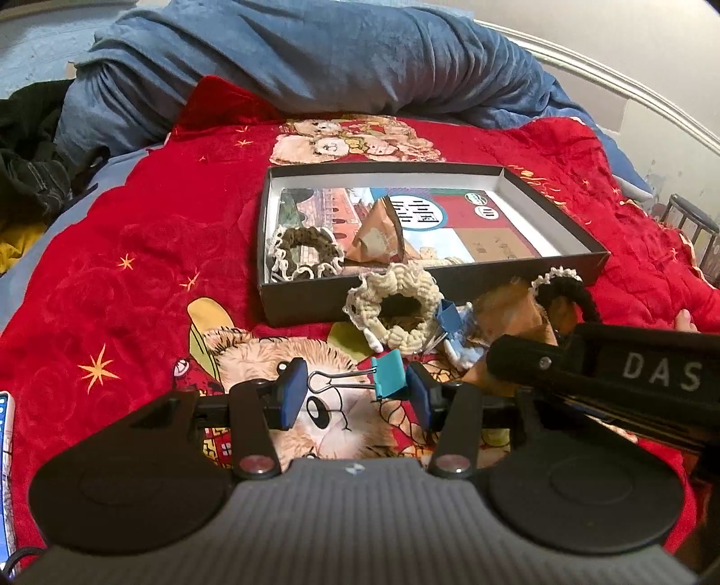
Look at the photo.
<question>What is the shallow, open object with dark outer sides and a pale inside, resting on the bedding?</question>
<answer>A box or box lid</answer>
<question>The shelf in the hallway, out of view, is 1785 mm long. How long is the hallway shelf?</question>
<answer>1785 mm</answer>
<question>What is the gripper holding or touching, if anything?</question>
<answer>The gripper is holding a teal binder clip between its jaws.</answer>
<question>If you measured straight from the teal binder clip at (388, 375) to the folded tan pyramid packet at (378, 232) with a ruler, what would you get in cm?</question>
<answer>Around 14.8 cm.</answer>
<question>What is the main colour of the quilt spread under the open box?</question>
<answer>Red</answer>
